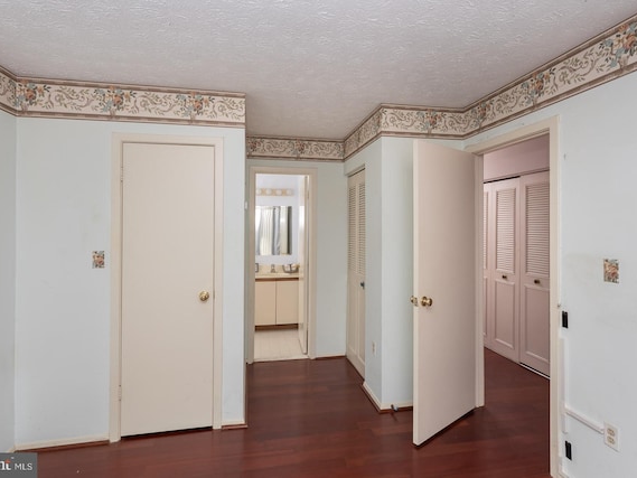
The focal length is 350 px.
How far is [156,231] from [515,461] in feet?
8.83

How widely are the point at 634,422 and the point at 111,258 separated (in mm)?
2962

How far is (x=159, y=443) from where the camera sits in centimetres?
228

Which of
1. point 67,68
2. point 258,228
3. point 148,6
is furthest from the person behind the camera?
point 258,228

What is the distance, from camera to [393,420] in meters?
2.58

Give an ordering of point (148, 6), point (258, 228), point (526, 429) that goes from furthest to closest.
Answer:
1. point (258, 228)
2. point (526, 429)
3. point (148, 6)

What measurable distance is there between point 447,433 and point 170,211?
244 cm

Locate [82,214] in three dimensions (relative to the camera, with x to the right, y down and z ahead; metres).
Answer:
(-1.53, -0.16, 2.27)

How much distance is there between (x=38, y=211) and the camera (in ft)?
7.29

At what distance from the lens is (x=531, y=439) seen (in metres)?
2.36

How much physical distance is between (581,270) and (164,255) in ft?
8.14

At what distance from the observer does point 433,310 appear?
234 cm

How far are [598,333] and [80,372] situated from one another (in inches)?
119

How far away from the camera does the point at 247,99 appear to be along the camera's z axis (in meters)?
2.56

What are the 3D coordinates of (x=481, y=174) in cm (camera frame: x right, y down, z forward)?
(131, -52, 282)

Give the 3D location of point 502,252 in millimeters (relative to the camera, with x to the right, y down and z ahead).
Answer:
(2074, 152, 3964)

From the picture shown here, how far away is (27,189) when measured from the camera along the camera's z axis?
7.26 ft

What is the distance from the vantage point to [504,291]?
3916mm

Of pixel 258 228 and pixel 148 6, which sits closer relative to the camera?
pixel 148 6

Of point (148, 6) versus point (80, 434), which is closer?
point (148, 6)

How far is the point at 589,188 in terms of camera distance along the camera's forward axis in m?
1.79

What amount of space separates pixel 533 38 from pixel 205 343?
2615mm

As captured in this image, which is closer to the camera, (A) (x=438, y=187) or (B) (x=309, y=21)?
(B) (x=309, y=21)
